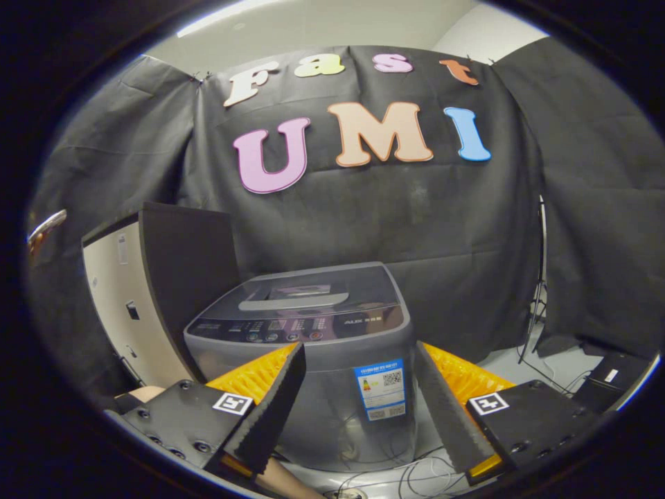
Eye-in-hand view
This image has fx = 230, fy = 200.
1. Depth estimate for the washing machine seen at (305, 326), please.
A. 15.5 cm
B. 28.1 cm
B
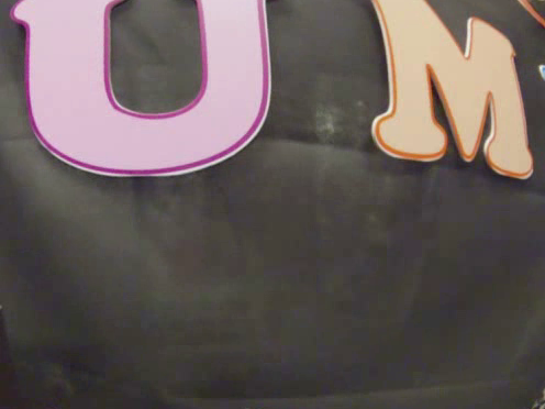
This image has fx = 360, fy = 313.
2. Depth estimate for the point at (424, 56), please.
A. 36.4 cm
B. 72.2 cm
A
